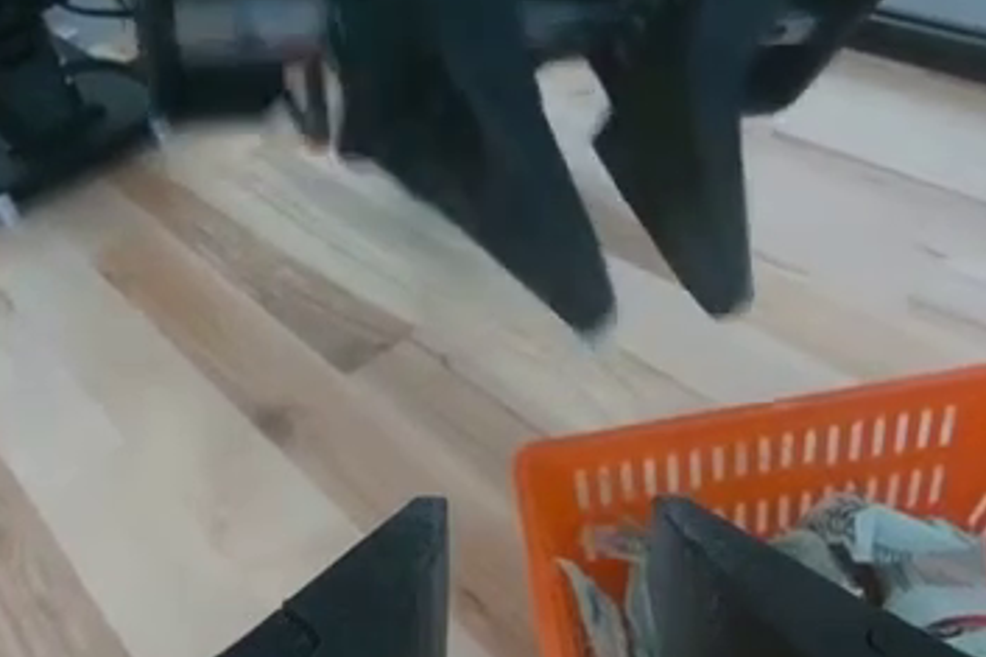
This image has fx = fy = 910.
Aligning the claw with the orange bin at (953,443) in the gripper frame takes 0.139m right and 0.060m down.
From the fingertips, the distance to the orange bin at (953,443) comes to 0.218m.
